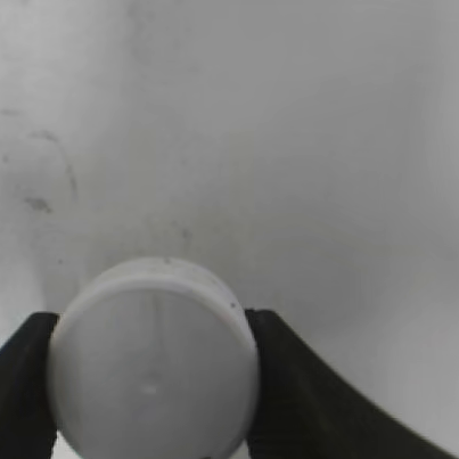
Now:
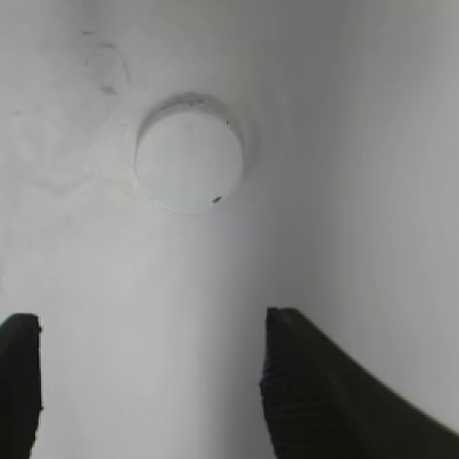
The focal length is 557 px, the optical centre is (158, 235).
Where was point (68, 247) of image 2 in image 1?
out of view
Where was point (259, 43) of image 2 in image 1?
[291, 159]
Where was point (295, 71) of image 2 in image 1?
[345, 207]
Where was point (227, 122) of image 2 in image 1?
[227, 274]
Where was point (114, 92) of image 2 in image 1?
[47, 209]
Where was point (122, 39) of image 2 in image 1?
[67, 128]
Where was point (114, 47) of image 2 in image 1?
[53, 139]
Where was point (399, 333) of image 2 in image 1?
out of view
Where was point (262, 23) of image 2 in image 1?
[300, 128]
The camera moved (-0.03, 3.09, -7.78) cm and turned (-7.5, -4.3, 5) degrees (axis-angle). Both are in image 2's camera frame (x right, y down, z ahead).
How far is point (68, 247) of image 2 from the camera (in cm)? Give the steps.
Same point in image 1: out of view, so can't triangulate
Estimated depth ≈ 22.5 cm
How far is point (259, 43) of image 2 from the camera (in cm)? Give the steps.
Same point in image 1: (291, 159)
Lens distortion: small
Corrected for the turn = (291, 159) rotated by (7.5, 4.3, -5) degrees = (330, 67)
Parallax in x = 330 − 259 = 71 px
Pixels from centre = 330 − 158 = 172 px
Depth = (focal length × move right − pixels from centre × move ahead) / parallax = (557 × (-0.03) − 172 × (-7.78)) / 71 = (-16.71 − (-1338.16)) / 71 = 1321.45 / 71 = 18.6 cm
